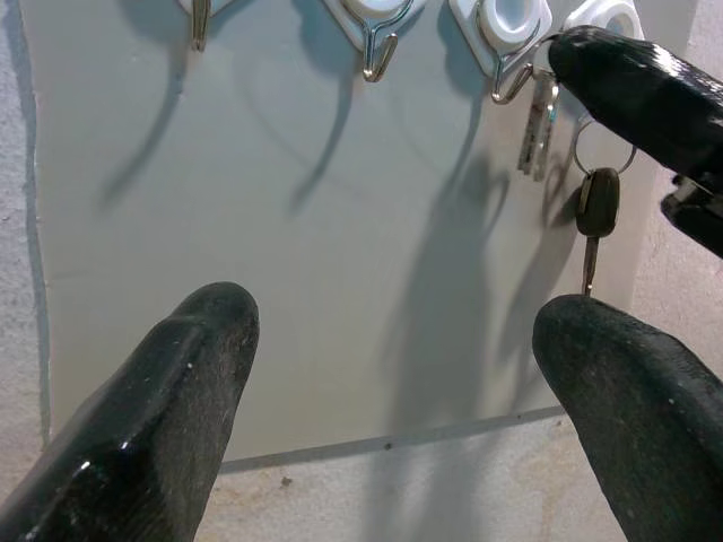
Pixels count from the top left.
Estimate the camera's range to the black-headed key at (597,215). Don't guess: give null if it isn't shown. -> about 22.5 cm
Give me the direct distance from the point at (234,111) to the point at (207,36). -> about 2.6 cm
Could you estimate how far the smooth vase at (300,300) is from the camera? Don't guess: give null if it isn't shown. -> null
